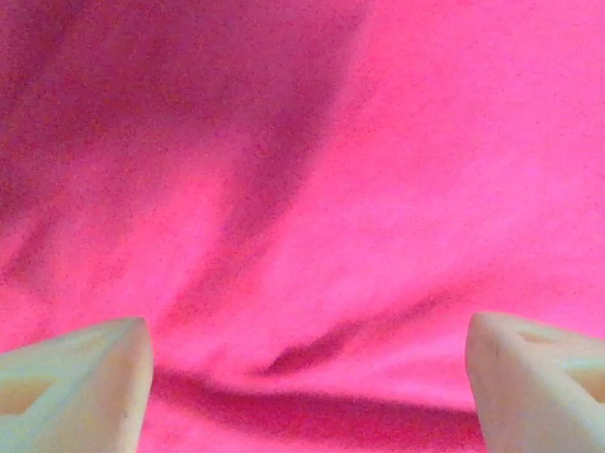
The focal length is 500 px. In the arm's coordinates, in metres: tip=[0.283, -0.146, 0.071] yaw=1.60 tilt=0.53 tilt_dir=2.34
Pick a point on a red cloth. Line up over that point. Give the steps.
Red cloth: at (305, 107)
Spot straight below the gripper: (232, 257)
Gap right in the image ≈ 0.023 m
Gap up in the image ≈ 0.043 m
Image right, in the arm's axes = (cos(yaw), sin(yaw)) = (cos(1.60), sin(1.60)) = (-0.029, 1.000)
Image up, in the arm's axes = (-sin(yaw), cos(yaw)) = (-1.000, -0.029)
Move = gap right · image right + gap up · image up = 0.023 · (-0.029, 1.000) + 0.043 · (-1.000, -0.029) = (-0.044, 0.022) m
Target = tip + move = (0.283, -0.146) + (-0.044, 0.022) = (0.239, -0.124) m
Distance to move = √((-0.044)² + 0.022²) = 0.049 m
Lined up before moving (within 0.02 m)? 0.049 ≥ 0.02, so no
